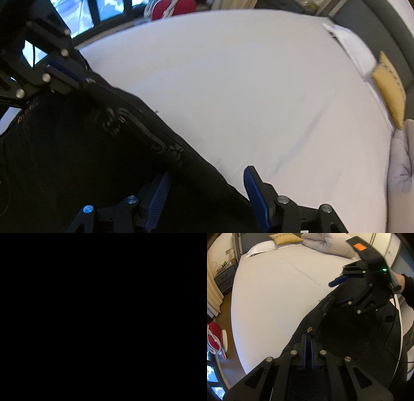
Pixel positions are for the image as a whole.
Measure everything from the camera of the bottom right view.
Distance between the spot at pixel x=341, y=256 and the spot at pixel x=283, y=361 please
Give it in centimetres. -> 114.5 centimetres.
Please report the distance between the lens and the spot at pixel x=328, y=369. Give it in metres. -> 0.055 metres.
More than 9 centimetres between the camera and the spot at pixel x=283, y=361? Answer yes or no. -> No.
